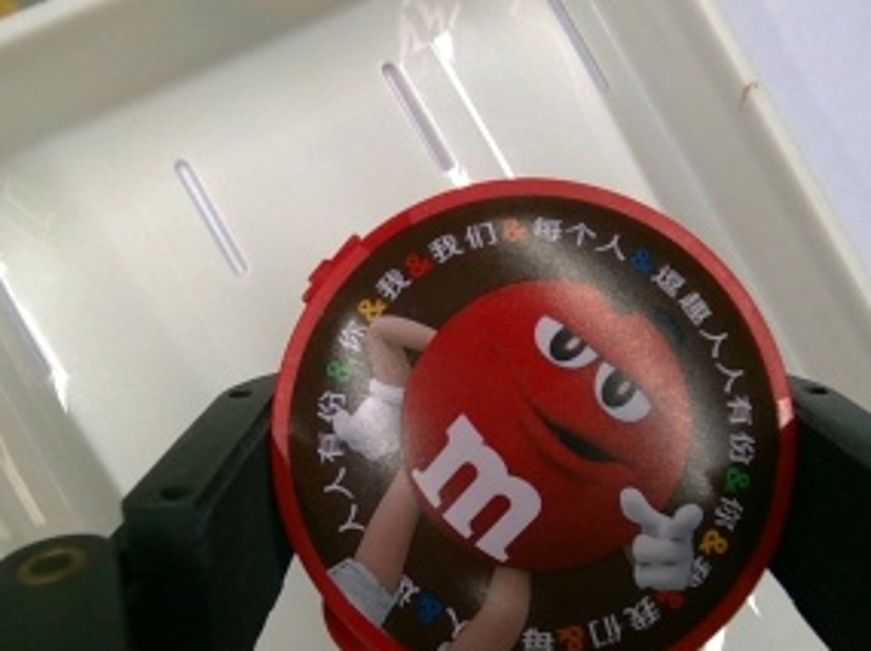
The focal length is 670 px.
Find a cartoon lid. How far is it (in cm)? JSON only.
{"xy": [527, 456], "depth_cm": 8.1}
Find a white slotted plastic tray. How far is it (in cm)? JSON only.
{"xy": [44, 230], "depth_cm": 17.1}
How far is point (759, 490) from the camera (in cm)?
8.1
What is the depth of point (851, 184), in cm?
21.5
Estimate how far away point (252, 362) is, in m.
0.177
